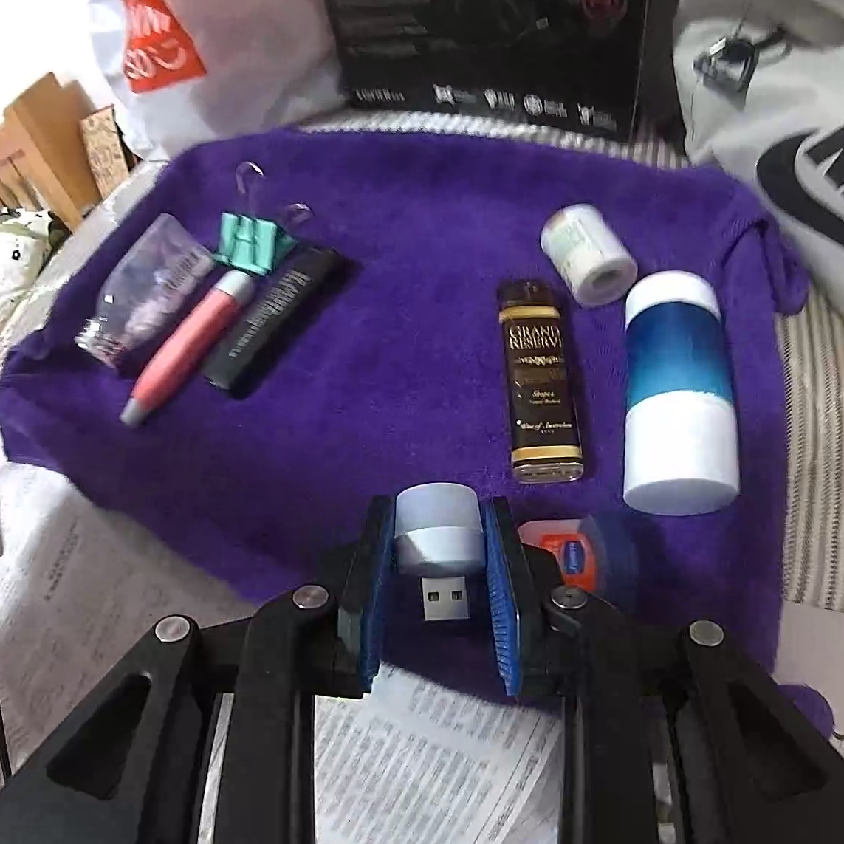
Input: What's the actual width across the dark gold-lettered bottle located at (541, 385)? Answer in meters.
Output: My estimate is 0.022 m.
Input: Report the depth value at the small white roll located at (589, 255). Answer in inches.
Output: Its depth is about 6.2 in.
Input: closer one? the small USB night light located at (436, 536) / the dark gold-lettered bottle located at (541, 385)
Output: I'd say the small USB night light.
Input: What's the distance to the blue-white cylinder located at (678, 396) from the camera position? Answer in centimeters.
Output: The camera is 11.6 cm from the blue-white cylinder located at (678, 396).
